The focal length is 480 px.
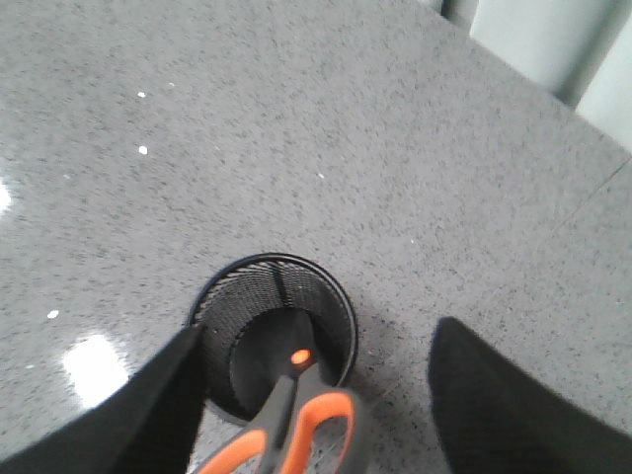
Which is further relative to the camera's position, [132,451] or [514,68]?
[514,68]

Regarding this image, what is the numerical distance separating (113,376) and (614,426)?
0.326m

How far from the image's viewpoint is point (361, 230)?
1.211 ft

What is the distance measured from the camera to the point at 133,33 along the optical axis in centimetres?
46.2

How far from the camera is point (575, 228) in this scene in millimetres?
365

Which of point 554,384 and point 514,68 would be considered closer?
point 554,384

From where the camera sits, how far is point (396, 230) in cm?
36.8

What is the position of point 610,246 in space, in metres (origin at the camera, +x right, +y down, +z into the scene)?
(0.214, 0.014, 0.359)

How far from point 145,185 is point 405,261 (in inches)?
8.41

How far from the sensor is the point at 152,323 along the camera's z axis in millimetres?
341

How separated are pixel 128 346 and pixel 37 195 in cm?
15.0

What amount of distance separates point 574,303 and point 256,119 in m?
0.284

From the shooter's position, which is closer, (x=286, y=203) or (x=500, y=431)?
(x=500, y=431)

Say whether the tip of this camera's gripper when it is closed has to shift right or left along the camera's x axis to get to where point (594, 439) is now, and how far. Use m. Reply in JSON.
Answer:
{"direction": "right", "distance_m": 0.036}

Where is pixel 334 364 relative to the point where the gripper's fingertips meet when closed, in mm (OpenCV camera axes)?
(9, 60, 205)

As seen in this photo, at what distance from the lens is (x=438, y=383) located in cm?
10.8

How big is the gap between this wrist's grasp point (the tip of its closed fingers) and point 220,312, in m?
0.167

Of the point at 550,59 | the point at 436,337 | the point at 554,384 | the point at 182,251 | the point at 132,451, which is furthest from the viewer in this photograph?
the point at 550,59

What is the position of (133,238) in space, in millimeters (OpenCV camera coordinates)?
(-141, 9, 369)

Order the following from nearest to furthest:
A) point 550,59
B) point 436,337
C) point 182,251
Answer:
1. point 436,337
2. point 182,251
3. point 550,59

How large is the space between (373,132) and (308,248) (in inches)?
4.65

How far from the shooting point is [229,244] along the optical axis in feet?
1.202

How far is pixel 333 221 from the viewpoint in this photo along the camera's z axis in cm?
37.3

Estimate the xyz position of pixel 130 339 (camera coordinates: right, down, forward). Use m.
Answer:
(-0.131, 0.078, 0.337)

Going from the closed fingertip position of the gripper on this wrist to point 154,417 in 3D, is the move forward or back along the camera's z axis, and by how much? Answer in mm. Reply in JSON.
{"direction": "back", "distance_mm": 37}

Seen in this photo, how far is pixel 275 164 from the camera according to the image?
39.7cm

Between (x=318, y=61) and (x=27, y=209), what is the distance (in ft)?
0.893
